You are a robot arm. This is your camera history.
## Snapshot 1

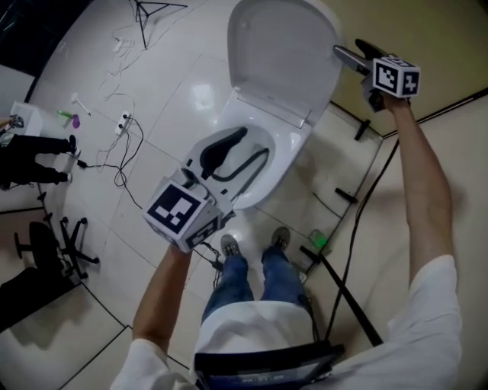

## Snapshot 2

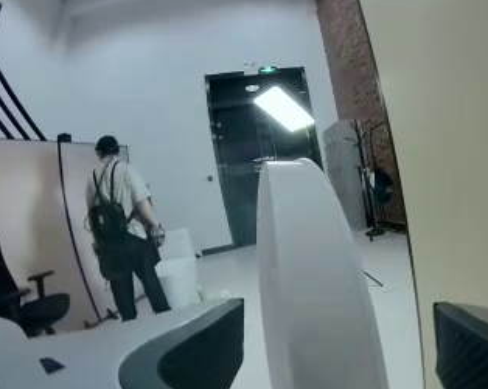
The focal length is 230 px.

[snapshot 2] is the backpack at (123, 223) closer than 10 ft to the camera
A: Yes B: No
A: Yes
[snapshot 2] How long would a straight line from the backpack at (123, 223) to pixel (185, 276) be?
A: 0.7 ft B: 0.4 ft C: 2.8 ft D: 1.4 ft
C: 2.8 ft
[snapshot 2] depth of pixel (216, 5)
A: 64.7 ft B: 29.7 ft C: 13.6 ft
C: 13.6 ft
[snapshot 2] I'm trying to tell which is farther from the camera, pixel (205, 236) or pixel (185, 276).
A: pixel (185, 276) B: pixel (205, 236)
B: pixel (205, 236)
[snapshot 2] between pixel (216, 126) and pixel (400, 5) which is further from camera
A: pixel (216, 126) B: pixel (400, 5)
A: pixel (216, 126)
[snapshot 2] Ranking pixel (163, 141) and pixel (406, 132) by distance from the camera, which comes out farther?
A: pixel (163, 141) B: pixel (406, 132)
A: pixel (163, 141)
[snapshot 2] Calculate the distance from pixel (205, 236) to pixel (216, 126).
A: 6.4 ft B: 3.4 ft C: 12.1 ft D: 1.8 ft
A: 6.4 ft
